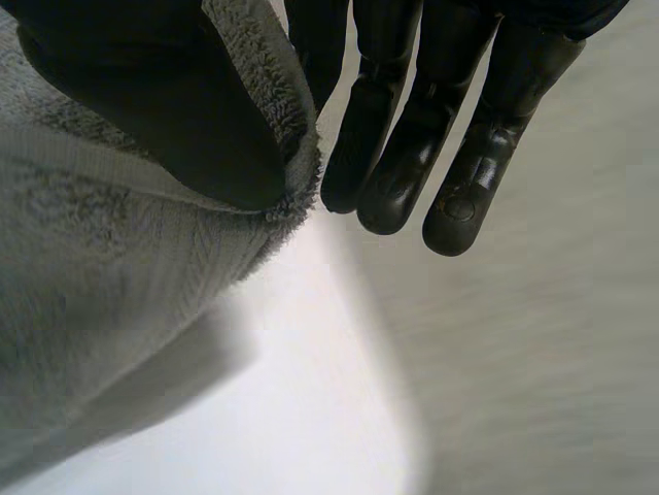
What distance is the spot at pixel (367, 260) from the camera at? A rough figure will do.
Its depth is about 634mm.
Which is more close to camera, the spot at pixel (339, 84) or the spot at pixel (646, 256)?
It looks like the spot at pixel (646, 256) is nearer.
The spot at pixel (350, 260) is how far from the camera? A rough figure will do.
Its depth is about 644mm.
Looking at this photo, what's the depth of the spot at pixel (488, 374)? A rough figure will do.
Maybe 587mm.
